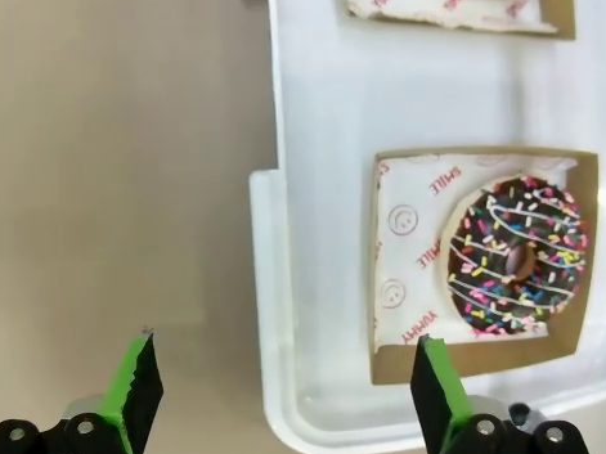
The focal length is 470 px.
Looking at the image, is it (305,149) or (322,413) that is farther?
(322,413)

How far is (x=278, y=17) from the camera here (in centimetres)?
23.4

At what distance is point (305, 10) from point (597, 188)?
198mm

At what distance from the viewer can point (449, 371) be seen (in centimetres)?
11.7

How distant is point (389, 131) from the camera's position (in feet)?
0.84

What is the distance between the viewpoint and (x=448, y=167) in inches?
10.31

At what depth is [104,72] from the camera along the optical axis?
24.5 cm

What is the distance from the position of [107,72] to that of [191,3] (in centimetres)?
6.3

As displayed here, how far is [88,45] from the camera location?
0.792ft

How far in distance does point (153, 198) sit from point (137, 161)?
0.02 meters

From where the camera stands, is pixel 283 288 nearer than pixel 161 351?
Yes

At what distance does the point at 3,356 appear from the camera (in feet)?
0.90

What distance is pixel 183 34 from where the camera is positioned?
245 mm

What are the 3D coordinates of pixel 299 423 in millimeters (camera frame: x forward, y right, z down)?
(269, -1, 120)

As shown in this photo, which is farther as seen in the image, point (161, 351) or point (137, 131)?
point (161, 351)

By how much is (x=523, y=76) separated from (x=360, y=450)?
0.834ft

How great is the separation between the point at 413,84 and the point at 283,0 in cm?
8.6

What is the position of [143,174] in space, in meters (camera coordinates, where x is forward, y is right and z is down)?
(0.259, -0.092, -0.030)

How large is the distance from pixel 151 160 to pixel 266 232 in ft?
0.27

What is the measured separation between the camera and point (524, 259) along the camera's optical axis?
26.0 cm

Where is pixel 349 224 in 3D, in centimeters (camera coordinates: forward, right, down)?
(26.3, 2.6, -0.1)
